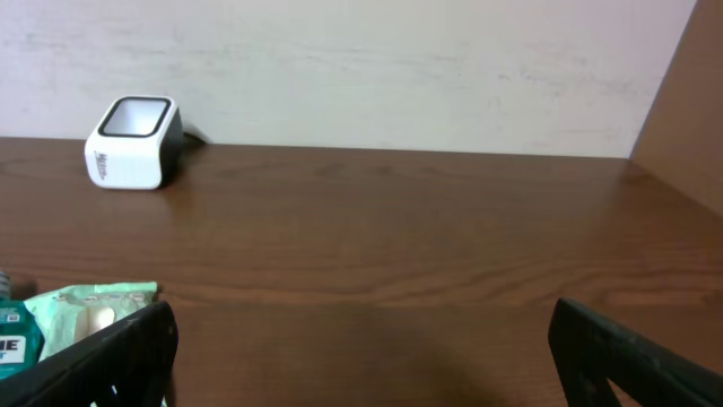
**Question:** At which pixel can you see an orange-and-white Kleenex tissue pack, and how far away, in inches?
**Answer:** I can't tell, because I don't see any orange-and-white Kleenex tissue pack.

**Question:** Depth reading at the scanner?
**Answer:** 16.5 in.

